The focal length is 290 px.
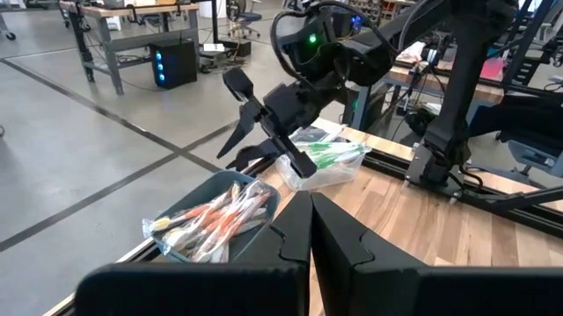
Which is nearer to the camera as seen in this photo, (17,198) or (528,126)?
(528,126)

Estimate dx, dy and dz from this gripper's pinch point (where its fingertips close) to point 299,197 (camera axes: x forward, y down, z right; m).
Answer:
(-0.010, -0.006, -0.004)

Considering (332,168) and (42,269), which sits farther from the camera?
(42,269)

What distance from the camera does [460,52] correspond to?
1.726 ft

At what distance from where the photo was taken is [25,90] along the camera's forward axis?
3.207 m

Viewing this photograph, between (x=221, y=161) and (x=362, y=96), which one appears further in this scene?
(x=221, y=161)

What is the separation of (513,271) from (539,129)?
208.8cm

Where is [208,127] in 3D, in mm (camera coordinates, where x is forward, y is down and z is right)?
(2856, -327, -752)

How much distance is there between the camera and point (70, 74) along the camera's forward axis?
376.0 centimetres

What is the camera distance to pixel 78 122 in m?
2.739

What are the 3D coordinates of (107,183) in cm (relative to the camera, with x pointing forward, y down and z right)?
(202.3, 16.2, -125.3)

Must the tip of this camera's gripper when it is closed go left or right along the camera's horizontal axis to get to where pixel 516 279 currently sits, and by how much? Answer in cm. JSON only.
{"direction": "right", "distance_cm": 1.9}

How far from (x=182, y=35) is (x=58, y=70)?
175.1cm

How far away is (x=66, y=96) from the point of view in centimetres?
317.6

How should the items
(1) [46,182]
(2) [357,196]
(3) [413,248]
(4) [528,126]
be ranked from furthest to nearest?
(1) [46,182] > (4) [528,126] > (2) [357,196] > (3) [413,248]

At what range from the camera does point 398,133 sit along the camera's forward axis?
8.725 feet

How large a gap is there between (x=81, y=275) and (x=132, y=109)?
212.8cm

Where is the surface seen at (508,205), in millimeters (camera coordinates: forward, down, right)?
(637, 103, 510)

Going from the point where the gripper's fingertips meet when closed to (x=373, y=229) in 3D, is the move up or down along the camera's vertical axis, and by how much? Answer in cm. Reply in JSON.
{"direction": "down", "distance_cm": 12.5}

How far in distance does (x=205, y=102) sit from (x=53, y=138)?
4.939ft

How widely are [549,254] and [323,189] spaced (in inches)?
18.50

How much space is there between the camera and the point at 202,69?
4.327 metres

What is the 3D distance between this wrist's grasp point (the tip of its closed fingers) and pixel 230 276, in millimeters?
76

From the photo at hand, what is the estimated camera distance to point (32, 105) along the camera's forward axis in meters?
2.941

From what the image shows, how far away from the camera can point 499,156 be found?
2368 millimetres

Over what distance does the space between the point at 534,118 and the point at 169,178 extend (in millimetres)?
2339

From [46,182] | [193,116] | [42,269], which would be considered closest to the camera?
[42,269]
